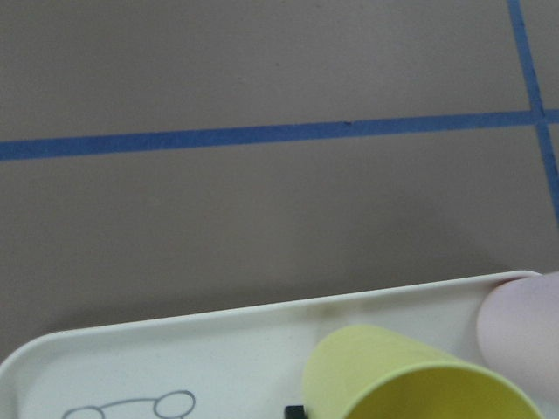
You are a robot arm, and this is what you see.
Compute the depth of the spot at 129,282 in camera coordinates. 8.0 inches.
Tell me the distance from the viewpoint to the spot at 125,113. 8.6 inches.
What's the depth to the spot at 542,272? 9.8 inches.
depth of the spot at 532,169 10.2 inches.
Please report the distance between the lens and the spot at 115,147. 8.4 inches.
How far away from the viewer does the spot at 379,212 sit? 9.3 inches.
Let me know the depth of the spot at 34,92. 8.3 inches.
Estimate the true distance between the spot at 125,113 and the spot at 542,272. 10.3 inches.
